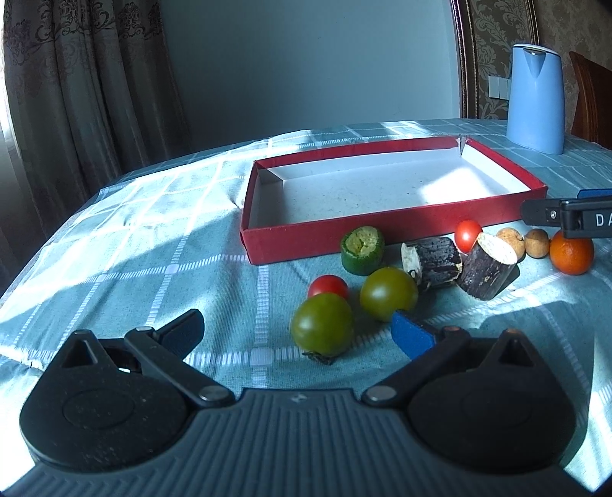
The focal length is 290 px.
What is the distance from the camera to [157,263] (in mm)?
255

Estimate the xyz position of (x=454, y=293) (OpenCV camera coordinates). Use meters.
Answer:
(0.106, 0.035, 0.170)

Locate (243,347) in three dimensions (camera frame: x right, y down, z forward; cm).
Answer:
(-3.3, 6.4, 16.2)

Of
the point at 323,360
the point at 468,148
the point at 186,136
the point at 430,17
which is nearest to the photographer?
the point at 323,360

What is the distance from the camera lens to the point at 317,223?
0.684 feet

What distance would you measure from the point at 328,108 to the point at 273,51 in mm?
341

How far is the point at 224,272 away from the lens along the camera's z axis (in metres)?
0.226

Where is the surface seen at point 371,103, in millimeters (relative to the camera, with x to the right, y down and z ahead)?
(300, -565, 1043)

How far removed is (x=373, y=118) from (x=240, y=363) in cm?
114.7

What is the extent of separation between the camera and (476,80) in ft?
2.598

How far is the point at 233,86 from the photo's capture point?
3.566ft

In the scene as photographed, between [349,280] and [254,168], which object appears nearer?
[349,280]

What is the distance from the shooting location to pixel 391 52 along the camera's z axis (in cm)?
89.7

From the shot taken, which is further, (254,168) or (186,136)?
(186,136)

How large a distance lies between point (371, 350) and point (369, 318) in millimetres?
25

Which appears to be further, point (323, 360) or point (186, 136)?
point (186, 136)

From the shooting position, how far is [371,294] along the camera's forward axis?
0.517 feet

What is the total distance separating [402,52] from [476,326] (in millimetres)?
1133

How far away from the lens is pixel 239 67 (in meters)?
1.033

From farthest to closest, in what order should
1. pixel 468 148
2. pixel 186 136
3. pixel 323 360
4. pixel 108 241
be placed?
pixel 186 136 > pixel 468 148 > pixel 108 241 > pixel 323 360

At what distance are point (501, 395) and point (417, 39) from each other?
1220mm

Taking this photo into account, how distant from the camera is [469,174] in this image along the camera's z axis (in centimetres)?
32.5

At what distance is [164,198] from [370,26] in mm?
1020
